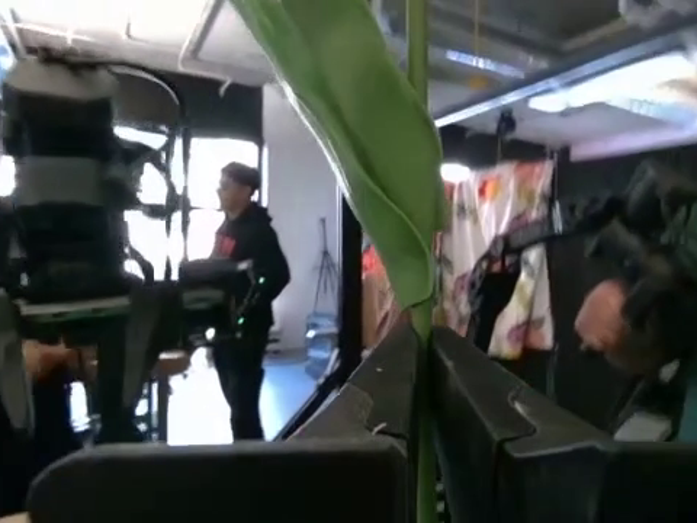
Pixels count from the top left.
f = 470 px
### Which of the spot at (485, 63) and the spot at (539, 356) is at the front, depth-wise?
the spot at (539, 356)

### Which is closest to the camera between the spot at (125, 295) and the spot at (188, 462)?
the spot at (188, 462)

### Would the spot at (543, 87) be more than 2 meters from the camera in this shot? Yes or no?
yes

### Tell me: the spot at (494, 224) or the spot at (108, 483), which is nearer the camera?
the spot at (108, 483)

